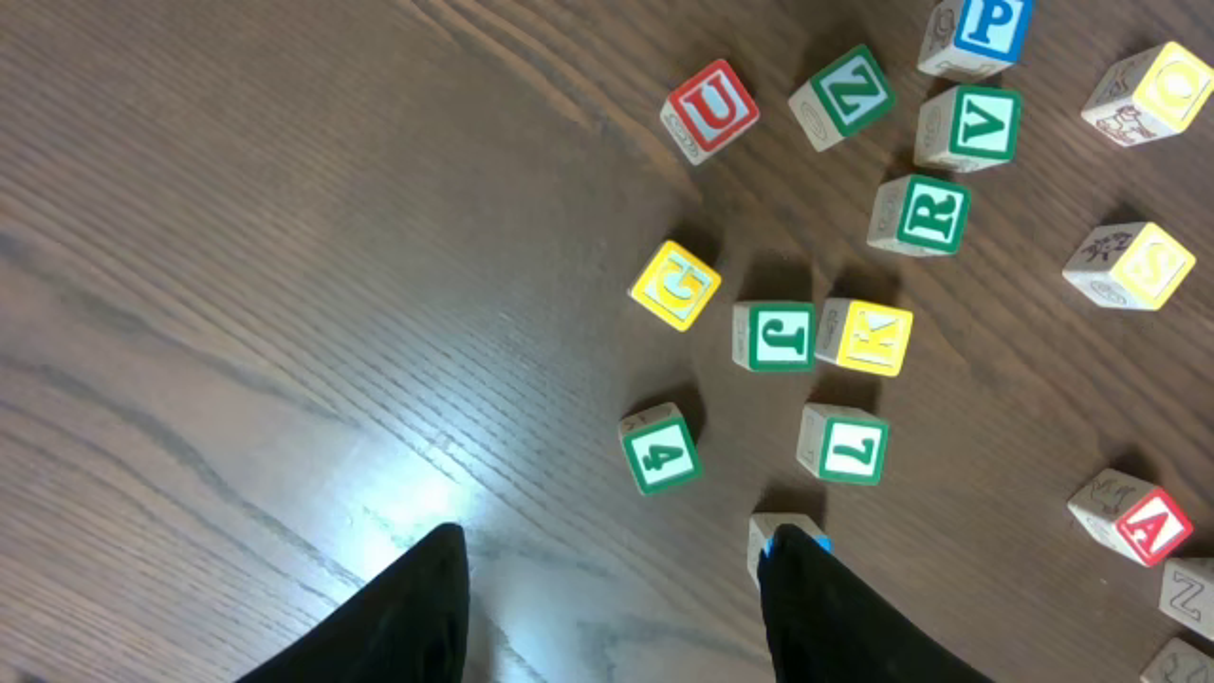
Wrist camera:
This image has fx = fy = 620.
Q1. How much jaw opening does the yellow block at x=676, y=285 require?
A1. 3.1 centimeters

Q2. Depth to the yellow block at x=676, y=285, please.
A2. 26.8 centimeters

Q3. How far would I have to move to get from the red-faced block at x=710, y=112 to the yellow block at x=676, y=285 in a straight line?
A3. 7.4 centimeters

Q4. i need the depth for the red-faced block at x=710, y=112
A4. 26.1 centimeters

